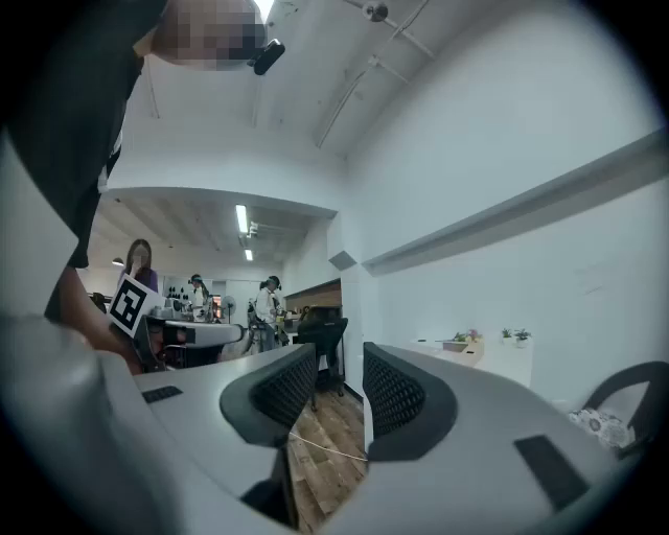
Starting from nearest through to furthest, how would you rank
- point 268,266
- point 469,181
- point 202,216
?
point 469,181 → point 202,216 → point 268,266

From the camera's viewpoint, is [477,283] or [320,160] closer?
[477,283]

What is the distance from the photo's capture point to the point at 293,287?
4.70 m

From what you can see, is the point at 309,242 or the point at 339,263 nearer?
the point at 339,263

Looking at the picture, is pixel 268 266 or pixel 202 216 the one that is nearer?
pixel 202 216

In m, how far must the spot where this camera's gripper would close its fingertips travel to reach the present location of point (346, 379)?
2.00

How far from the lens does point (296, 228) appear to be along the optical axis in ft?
12.75

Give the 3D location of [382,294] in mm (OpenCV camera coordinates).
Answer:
(468, 284, 1548)

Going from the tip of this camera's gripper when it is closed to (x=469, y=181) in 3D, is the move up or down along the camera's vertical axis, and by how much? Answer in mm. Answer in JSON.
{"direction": "up", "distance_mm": 548}

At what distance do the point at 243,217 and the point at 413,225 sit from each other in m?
3.24

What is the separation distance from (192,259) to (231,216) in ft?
9.96

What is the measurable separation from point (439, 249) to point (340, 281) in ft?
5.05

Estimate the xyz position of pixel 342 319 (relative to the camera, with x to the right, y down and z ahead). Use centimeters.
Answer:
(6.3, 50.9, 146.5)

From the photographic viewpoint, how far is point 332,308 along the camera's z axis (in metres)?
1.35

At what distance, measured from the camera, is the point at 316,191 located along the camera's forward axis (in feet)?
5.72

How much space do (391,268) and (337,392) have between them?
155.2 centimetres

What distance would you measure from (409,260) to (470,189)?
2.374 ft

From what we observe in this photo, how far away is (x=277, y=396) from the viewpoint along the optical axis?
6.3 cm

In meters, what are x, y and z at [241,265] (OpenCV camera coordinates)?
(-3.594, -0.006, 5.541)

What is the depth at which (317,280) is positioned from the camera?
2930mm

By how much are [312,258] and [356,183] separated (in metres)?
1.88

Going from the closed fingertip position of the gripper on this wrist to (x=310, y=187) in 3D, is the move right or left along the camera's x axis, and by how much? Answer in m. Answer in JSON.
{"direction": "left", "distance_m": 0.283}

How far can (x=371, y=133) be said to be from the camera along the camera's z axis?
5.108ft

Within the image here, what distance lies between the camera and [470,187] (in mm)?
690

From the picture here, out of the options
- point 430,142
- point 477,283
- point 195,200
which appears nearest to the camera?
point 477,283

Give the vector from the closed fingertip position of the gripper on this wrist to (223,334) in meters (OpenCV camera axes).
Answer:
(-0.144, 0.040, 0.070)

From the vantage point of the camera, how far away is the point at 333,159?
200.8 cm
